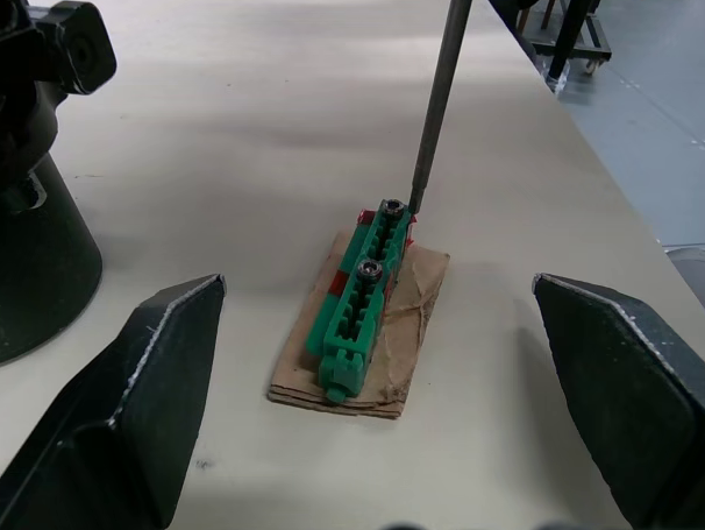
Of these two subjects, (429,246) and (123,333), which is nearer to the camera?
(123,333)

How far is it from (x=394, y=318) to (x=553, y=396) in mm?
37

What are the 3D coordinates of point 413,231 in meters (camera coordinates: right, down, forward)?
(0.017, -0.009, 0.128)

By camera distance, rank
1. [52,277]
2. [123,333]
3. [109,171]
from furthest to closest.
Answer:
1. [109,171]
2. [52,277]
3. [123,333]

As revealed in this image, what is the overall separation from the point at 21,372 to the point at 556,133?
0.576ft

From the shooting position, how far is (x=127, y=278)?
0.12 meters

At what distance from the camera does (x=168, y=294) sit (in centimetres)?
8.4

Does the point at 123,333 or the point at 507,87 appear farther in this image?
the point at 507,87

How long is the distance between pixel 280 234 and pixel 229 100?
81mm

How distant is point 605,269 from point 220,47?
18.8 centimetres

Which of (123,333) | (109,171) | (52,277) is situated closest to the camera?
(123,333)

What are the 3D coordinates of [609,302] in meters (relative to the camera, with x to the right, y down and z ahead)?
(0.042, 0.006, 0.076)

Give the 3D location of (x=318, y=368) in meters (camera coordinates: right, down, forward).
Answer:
(-0.007, 0.021, 0.096)

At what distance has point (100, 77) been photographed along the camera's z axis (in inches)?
3.14

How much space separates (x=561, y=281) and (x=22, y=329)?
0.11 meters

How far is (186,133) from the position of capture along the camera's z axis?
0.527ft

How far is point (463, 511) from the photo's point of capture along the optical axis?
80mm

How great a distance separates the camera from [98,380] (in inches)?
2.40

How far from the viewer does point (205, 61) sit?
0.20 meters

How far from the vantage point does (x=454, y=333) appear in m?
0.10

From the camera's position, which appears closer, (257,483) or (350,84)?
(257,483)

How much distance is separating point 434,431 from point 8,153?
0.297 ft

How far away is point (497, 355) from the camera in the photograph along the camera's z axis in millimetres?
102
